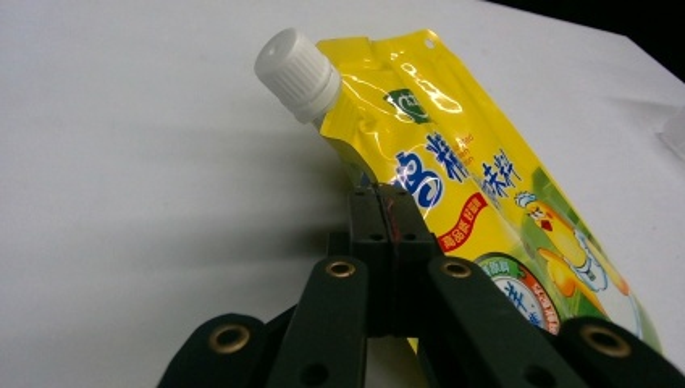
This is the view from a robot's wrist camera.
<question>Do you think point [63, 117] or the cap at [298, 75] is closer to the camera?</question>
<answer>Closer: the cap at [298, 75]</answer>
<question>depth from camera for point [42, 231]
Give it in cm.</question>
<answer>11.5 cm, roughly.</answer>
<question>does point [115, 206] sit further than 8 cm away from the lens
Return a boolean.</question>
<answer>True</answer>
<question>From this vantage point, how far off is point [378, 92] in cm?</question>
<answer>14.7 cm from the camera.</answer>
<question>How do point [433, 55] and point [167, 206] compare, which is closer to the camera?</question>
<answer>Looks like point [167, 206].</answer>
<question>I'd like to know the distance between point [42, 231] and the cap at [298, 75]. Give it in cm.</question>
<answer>Around 9.9 cm.</answer>
